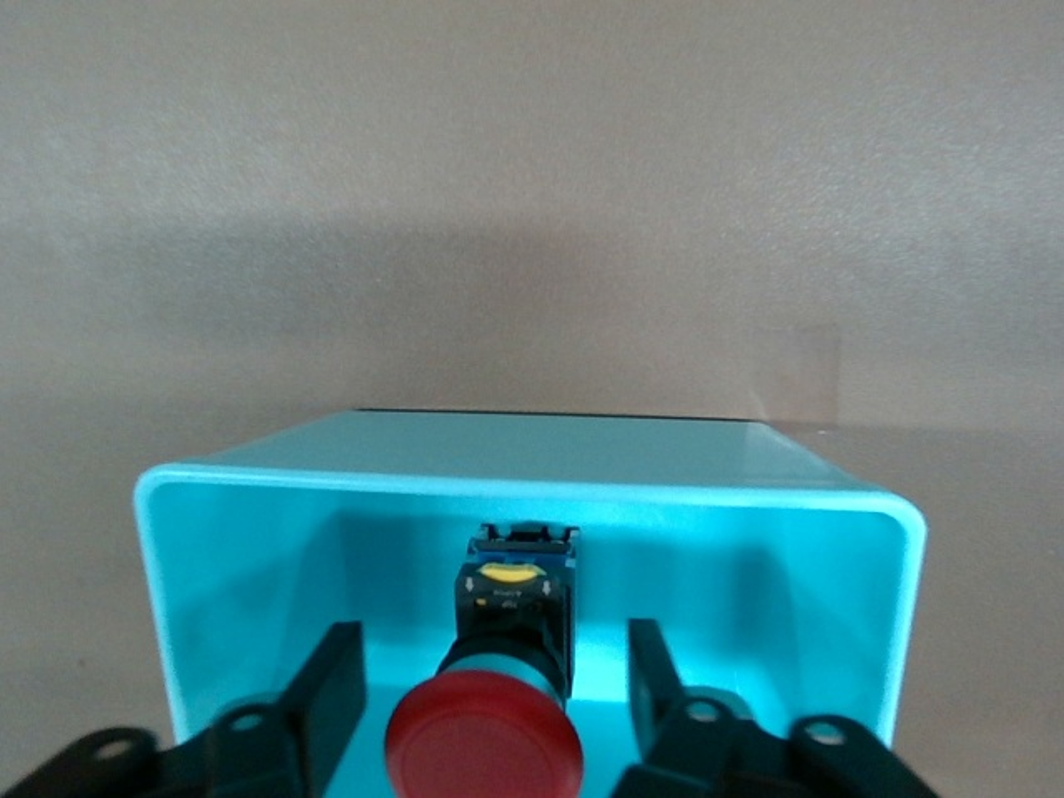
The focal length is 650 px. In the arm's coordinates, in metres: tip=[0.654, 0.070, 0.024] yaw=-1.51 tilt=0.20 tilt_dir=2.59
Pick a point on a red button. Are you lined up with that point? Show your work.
Red button: at (486, 755)
Where the gripper would land: (516, 580)
Error right in the picture: about 0.007 m (as if seen from straight overhead; perspective puts the point's pixel left of the landing spot)
Error up in the picture: about 0.013 m (as if seen from straight overhead; perspective puts the point's pixel below the landing spot)
Picture right, in the arm's axes = (cos(yaw), sin(yaw)) = (cos(-1.51), sin(-1.51)) = (0.061, -0.998)
Picture up, in the arm's axes = (-sin(yaw), cos(yaw)) = (0.998, 0.061)
Move = error right * picture right + error up * picture up = 0.007 * (0.061, -0.998) + 0.013 * (0.998, 0.061) = (0.013, -0.006) m
Target = tip + move = (0.654, 0.070) + (0.013, -0.006) = (0.667, 0.064) m
Distance to move = sqrt(0.013^2 + (-0.006)^2) = 0.014 m
Lined up (within 0.02 m)? 0.014 < 0.02, so yes
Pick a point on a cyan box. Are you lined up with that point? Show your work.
Cyan box: at (499, 484)
Where the gripper would land: (516, 580)
Error right in the picture: about 0.009 m (as if seen from straight overhead; perspective puts the point's pixel left of the landing spot)
Error up in the picture: about 0.059 m
Picture right, in the arm's axes = (cos(yaw), sin(yaw)) = (cos(-1.51), sin(-1.51)) = (0.061, -0.998)
Picture up, in the arm's axes = (-sin(yaw), cos(yaw)) = (0.998, 0.061)
Move = error right * picture right + error up * picture up = 0.009 * (0.061, -0.998) + 0.059 * (0.998, 0.061) = (0.059, -0.005) m
Target = tip + move = (0.654, 0.070) + (0.059, -0.005) = (0.713, 0.065) m
Distance to move = sqrt(0.059^2 + (-0.005)^2) = 0.059 m
Lined up (within 0.02 m)? 0.059 >= 0.02, so no
